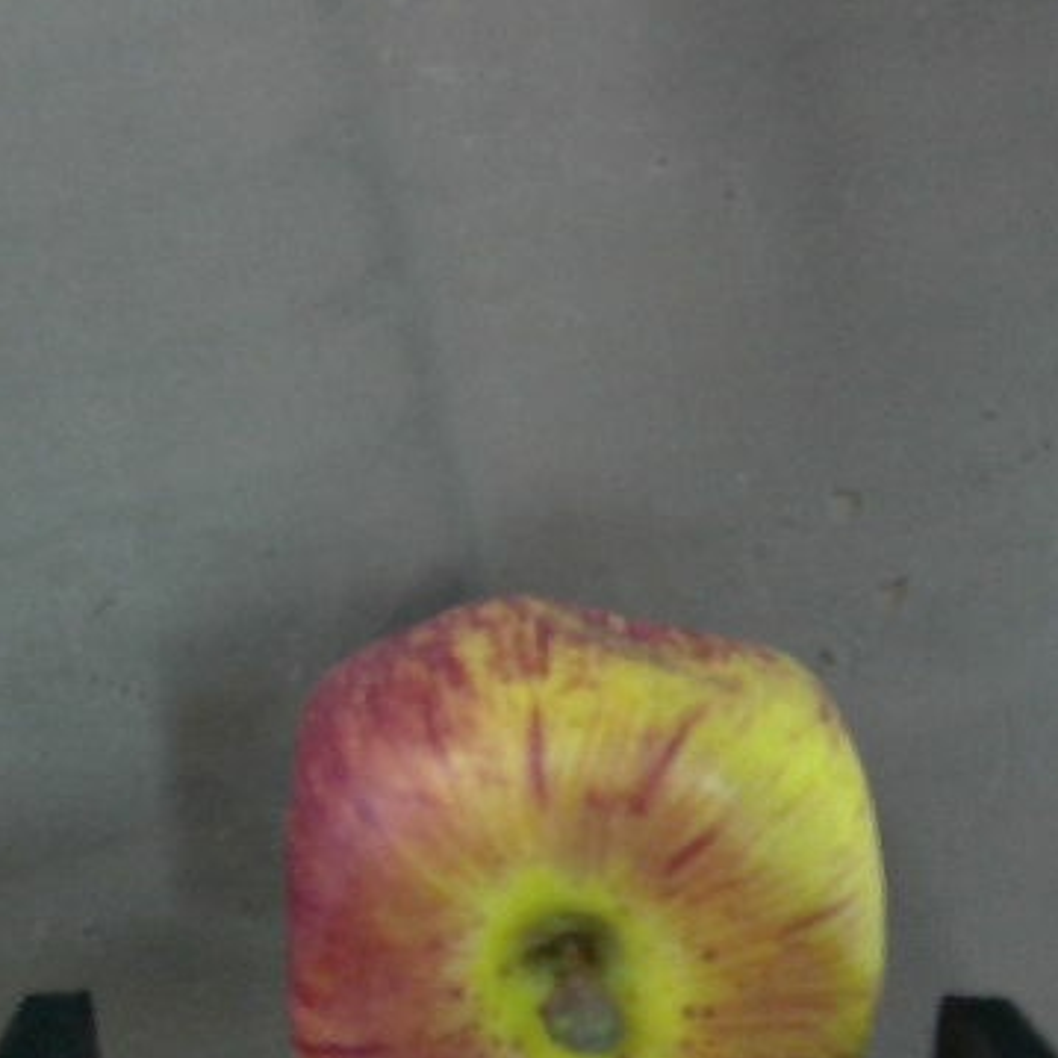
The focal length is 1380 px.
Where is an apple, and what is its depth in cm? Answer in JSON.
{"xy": [584, 859], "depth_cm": 14.3}
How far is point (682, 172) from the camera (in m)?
0.185
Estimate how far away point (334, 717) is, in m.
0.155
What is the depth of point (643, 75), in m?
0.183
